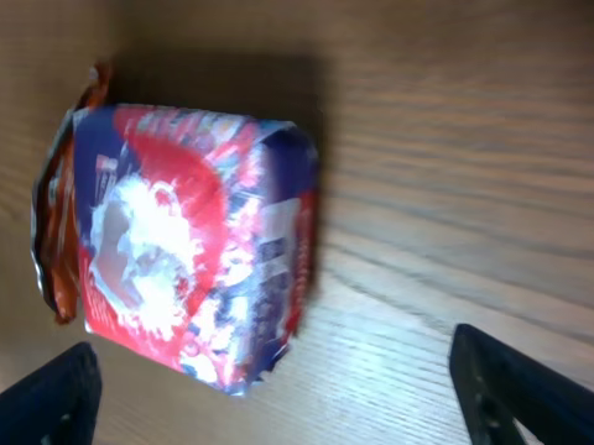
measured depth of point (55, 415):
7 centimeters.
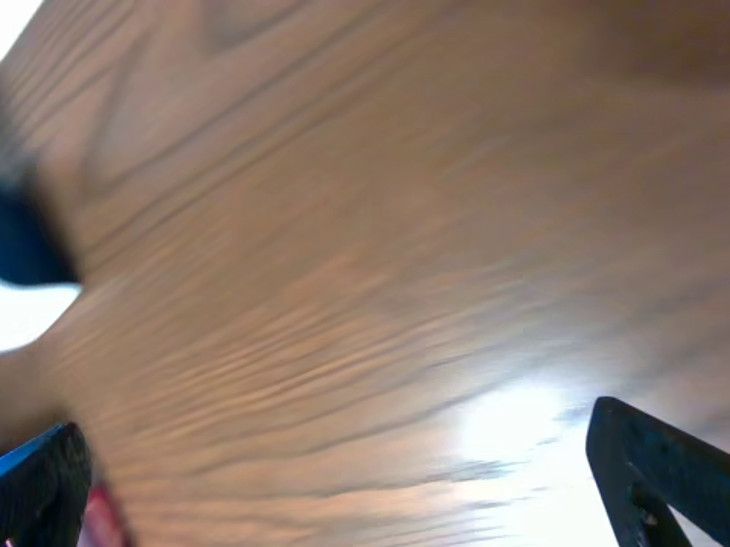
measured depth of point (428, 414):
23 centimeters.
